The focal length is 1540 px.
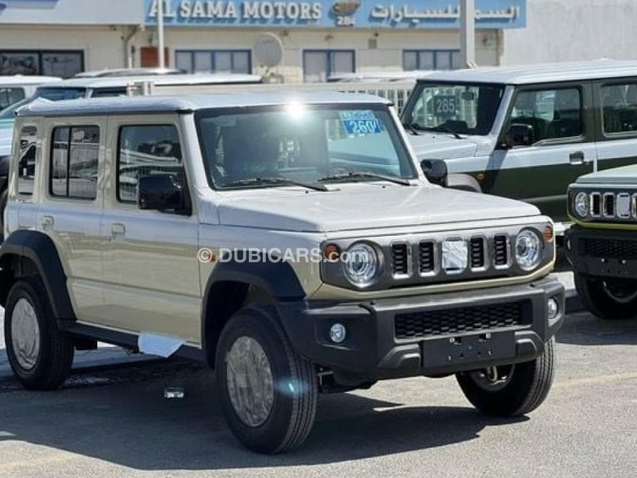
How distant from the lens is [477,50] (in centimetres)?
4465

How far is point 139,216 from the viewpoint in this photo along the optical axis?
8660mm

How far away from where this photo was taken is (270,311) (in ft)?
25.0

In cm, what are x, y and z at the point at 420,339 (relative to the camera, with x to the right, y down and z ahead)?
(49, 48, 743)

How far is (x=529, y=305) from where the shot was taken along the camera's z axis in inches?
306

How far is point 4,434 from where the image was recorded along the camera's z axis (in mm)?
8413

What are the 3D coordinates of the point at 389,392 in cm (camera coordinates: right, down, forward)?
(43, 93, 934)

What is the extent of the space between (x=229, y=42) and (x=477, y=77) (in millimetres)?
25979

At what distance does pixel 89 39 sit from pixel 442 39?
11.2m

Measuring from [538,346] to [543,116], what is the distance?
22.7 ft

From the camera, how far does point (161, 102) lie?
28.1ft

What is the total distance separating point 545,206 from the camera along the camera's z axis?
14448mm

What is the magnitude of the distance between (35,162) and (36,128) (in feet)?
0.75

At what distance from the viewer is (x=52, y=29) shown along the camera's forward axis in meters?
36.8

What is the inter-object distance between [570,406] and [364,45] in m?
34.4

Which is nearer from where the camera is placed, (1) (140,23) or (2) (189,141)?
(2) (189,141)

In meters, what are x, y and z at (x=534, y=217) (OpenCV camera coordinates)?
(1.11, -0.11, 7.95)

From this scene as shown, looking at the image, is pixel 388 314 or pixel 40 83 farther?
pixel 40 83

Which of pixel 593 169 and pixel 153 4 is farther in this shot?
pixel 153 4

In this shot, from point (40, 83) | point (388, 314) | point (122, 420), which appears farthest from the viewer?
point (40, 83)

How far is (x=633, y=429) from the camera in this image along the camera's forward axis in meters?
8.11

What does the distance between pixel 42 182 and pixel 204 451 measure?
8.26 feet

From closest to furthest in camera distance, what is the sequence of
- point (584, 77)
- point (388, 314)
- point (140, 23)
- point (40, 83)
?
point (388, 314)
point (584, 77)
point (40, 83)
point (140, 23)
